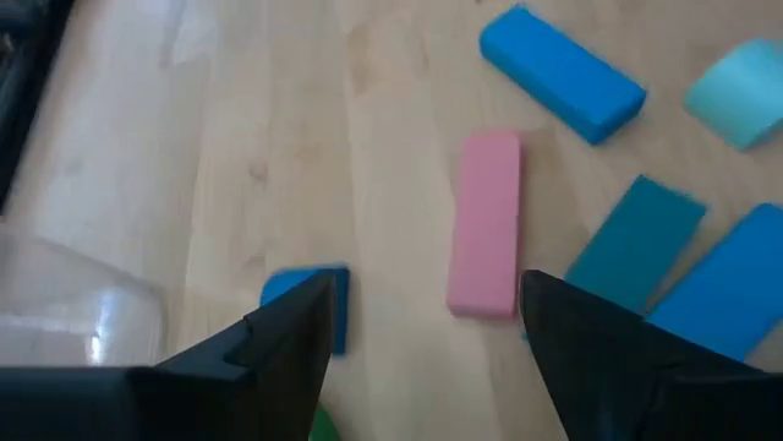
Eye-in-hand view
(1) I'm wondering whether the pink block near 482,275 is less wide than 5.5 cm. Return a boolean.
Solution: True
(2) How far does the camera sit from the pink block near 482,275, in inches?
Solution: 5.7 in
